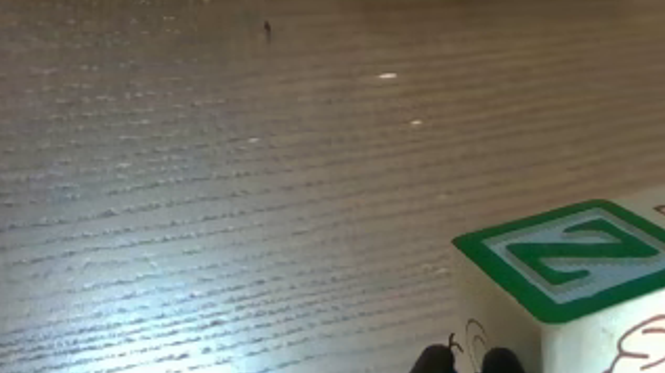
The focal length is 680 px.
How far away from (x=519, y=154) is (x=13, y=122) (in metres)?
0.15

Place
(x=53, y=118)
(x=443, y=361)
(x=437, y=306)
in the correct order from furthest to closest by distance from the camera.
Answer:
(x=437, y=306) > (x=53, y=118) > (x=443, y=361)

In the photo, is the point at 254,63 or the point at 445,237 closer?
the point at 254,63

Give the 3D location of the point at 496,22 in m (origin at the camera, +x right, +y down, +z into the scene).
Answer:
(0.053, -0.054, 0.214)

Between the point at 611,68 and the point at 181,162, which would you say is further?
the point at 611,68

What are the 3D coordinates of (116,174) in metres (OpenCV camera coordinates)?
(-0.056, -0.003, 0.196)

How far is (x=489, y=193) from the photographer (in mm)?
228

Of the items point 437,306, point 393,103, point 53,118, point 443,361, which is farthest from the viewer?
point 437,306

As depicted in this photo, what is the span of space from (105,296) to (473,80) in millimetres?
124

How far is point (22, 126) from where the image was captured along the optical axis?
18.8 centimetres

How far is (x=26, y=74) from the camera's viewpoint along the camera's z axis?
18.5cm

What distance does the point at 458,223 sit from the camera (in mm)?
227

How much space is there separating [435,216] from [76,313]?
10.6cm

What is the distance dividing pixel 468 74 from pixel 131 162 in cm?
10.3

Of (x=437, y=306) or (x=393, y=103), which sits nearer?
(x=393, y=103)

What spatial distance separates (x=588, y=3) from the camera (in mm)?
221

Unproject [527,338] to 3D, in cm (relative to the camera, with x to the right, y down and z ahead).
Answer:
(2.4, 1.9, 8.4)

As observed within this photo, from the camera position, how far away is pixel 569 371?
3.23 inches

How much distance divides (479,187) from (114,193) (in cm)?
11.0

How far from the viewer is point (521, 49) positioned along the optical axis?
21.9 centimetres

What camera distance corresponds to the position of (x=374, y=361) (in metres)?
0.23

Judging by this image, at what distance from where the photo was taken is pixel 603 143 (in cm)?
23.6
